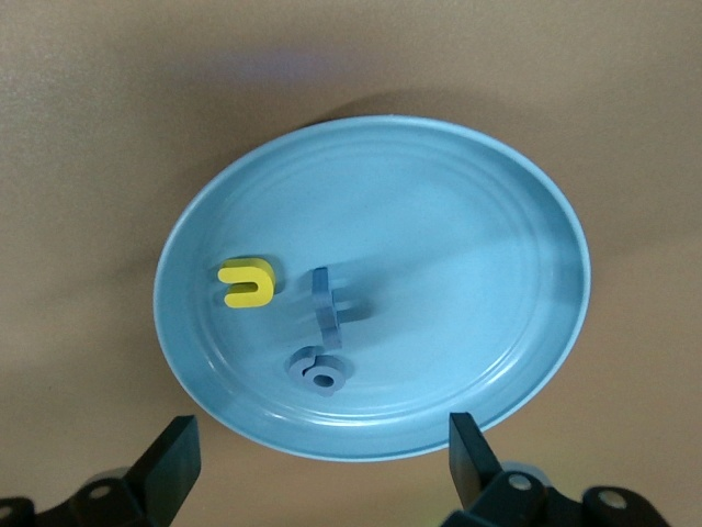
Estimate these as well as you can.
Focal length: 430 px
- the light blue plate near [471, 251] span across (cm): 18.8
